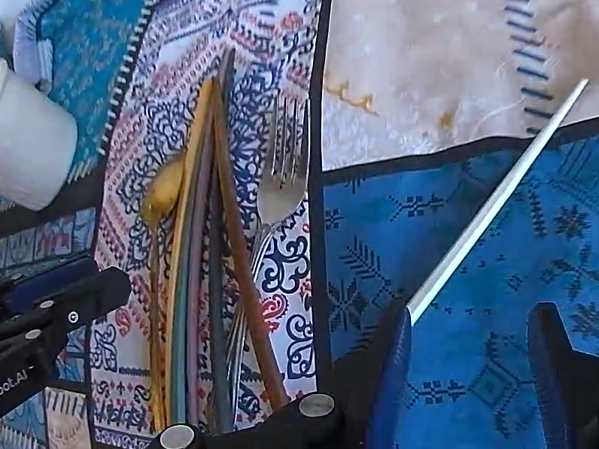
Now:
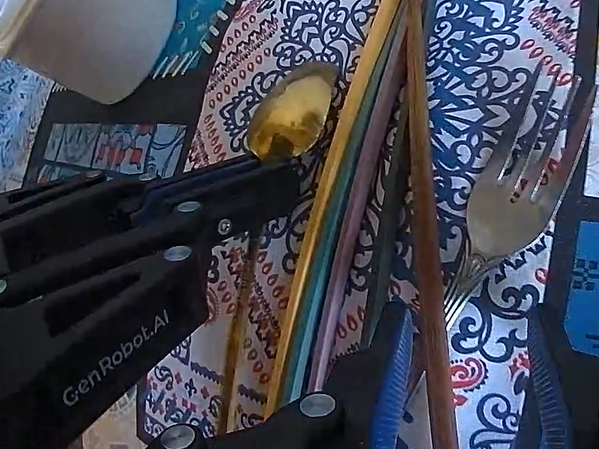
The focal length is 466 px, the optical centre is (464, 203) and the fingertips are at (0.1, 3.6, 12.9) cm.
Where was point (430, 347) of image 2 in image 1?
[246, 297]
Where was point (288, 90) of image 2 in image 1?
[165, 170]
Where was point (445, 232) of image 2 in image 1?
[247, 218]
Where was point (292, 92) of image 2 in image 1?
[169, 171]
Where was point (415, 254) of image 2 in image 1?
[230, 239]
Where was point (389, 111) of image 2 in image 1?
[210, 160]
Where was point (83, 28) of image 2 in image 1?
[14, 156]
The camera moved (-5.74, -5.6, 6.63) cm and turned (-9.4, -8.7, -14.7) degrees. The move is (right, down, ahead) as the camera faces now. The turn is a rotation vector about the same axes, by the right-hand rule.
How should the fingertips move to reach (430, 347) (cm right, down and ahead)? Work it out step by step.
Match in image 1: (246, 297)
Lens distortion: significant, but it mostly cancels in the depth
Without the rotation = (246, 297) rotated by (9.4, 8.7, 14.7) degrees = (322, 171)
Parallax in y = 171 - 347 = -176 px
Pixels from centre = 171 - 203 = -32 px
Depth = (focal length × move down - pixels from centre × move ahead) / parallax = (466 × (-5.6) - (-32) × 6.63) / (-176) = (-2609.6 - (-212.16)) / (-176) = -2397.44 / (-176) = 13.6 cm
Right of the camera ≈ -1.0 cm
Down from the camera ≈ 4.4 cm
From the fingertips = (right, down, depth) - fingertips = (-1.0, 4.4, 13.6) - (0.1, 3.6, 12.9) = (-1.1, 0.8, 0.7) cm
Between the fingers? yes
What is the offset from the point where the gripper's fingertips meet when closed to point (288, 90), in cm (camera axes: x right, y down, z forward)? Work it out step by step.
Match in image 1: (165, 170)
Lens distortion: too large to triangulate
Depth ≈ 15.7 cm
Right of the camera ≈ -6.4 cm
Down from the camera ≈ -4.1 cm
From the fingertips = (right, down, depth) - fingertips = (-6.4, -4.1, 15.7) - (0.1, 3.6, 12.9) = (-6.5, -7.7, 2.8) cm
Between the fingers? no
